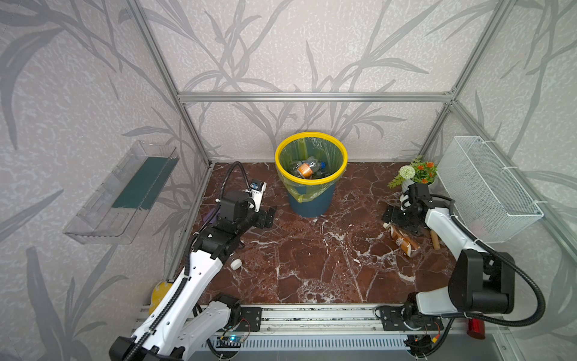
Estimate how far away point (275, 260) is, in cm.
88.3
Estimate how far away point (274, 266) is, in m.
0.870
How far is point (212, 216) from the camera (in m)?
0.555
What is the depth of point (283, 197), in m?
1.090
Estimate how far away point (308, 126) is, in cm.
111.8
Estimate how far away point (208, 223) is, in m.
0.556
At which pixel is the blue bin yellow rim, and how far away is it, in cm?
(309, 198), 82.5 cm
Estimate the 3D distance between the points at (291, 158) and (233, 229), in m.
0.475
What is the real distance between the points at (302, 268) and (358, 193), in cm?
46.1
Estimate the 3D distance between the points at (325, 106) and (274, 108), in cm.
23.7
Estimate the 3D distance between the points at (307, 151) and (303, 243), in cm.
39.6
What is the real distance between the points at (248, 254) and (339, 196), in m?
0.499
